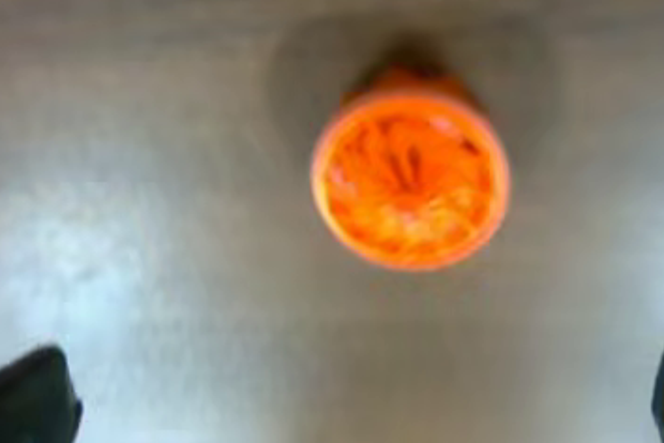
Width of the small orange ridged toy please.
5.2 centimeters.
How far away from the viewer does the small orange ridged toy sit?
15.8 centimeters.
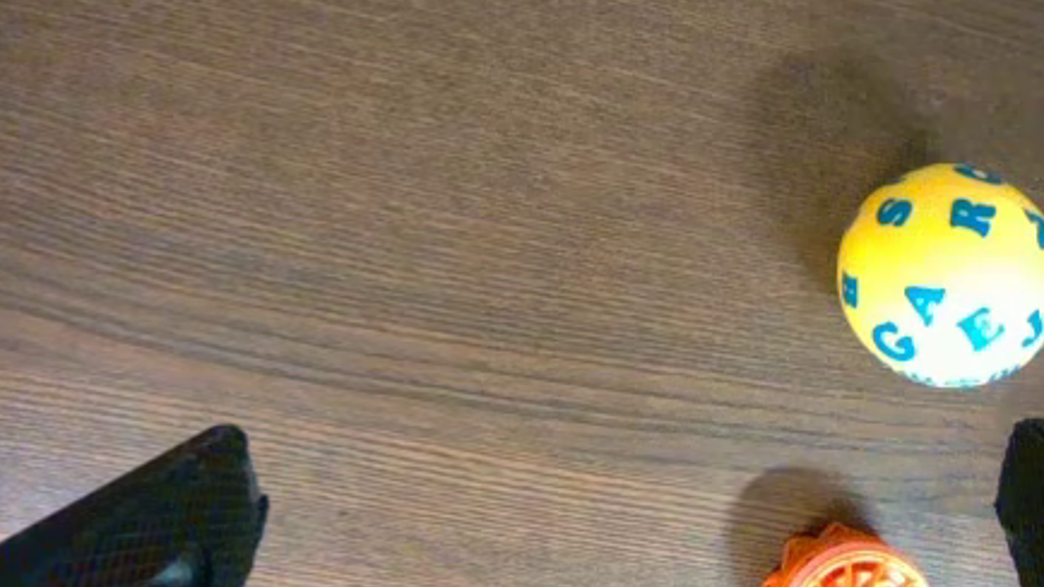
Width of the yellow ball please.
6.1 centimeters.
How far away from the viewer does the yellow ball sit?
21.1 centimeters.
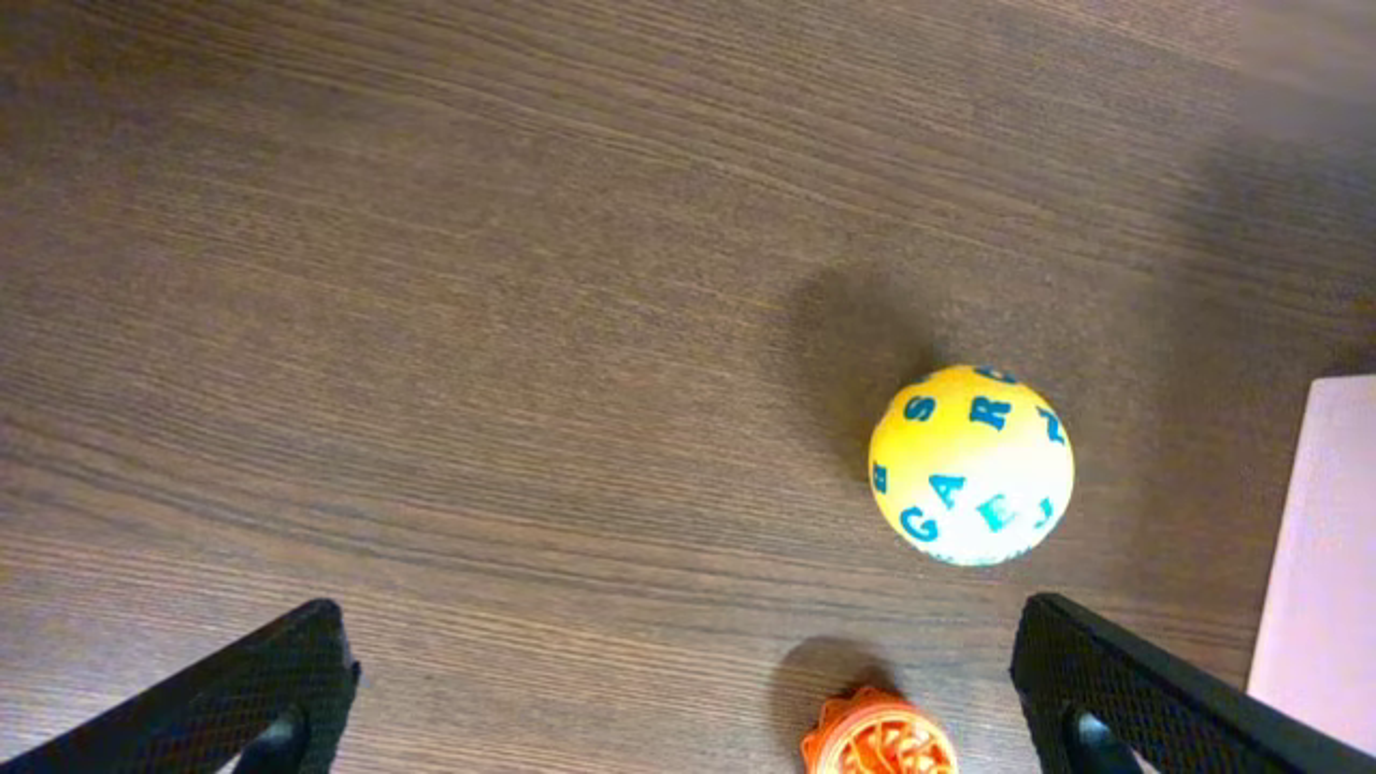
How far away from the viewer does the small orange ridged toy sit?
24.1 centimeters.
